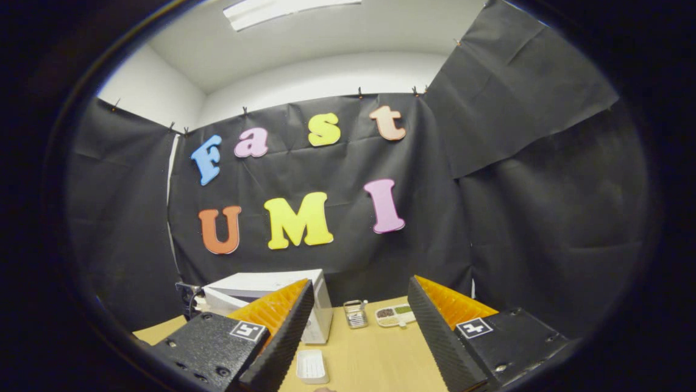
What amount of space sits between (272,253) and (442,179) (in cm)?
105.9

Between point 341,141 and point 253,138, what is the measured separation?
567 millimetres

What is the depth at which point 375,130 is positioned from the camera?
114.7 cm

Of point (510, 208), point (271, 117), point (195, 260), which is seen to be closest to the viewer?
point (510, 208)

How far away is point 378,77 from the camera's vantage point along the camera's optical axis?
1337mm

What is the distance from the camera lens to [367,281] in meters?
0.94

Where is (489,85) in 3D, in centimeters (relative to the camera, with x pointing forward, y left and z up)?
(55.8, -62.3, 57.3)

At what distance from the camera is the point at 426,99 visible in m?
1.13

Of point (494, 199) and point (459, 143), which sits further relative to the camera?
point (459, 143)

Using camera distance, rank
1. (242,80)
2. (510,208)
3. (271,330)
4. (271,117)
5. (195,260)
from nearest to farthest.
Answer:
1. (271,330)
2. (510,208)
3. (195,260)
4. (271,117)
5. (242,80)

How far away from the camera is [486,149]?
70.9cm

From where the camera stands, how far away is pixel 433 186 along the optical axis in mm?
1021

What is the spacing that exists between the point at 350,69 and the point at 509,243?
183.4cm

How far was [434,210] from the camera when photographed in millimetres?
995

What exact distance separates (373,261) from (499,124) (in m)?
0.98

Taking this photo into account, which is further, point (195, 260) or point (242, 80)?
point (242, 80)

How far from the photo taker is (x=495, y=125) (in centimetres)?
61.3

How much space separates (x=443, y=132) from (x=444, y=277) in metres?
0.96

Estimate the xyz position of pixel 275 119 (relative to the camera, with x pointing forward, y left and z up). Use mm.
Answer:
(1148, 486, 580)

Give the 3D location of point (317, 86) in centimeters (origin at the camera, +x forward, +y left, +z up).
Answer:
(132.0, 24.4, 99.9)

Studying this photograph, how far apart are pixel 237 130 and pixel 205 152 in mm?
271

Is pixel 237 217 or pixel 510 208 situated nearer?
pixel 510 208

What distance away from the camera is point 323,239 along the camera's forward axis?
99.7 centimetres
